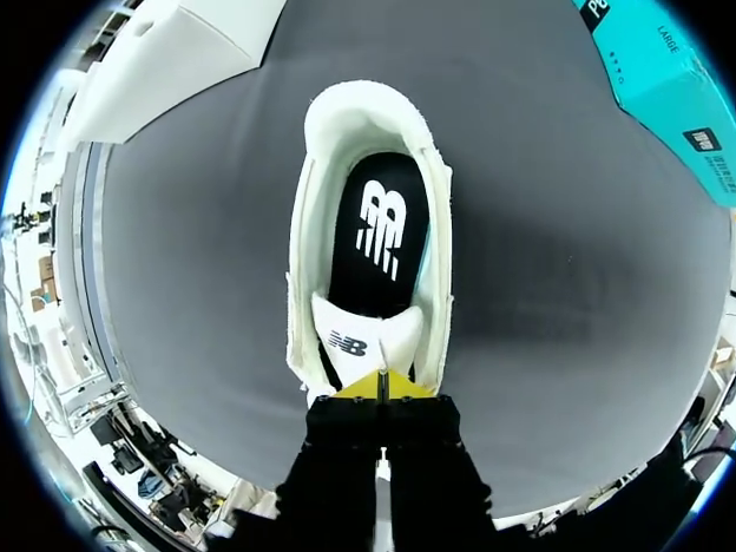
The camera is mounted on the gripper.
Checking: how far is the black insole at (385,227) from my camera right now? Report lengths in cm. -> 15.0
How long would a straight line from the black insole at (385,227) to the tongue at (367,340) be? Report lengths in cm. -> 7.6
nearer the camera? the point at (261,86) or the tongue at (367,340) -> tongue at (367,340)
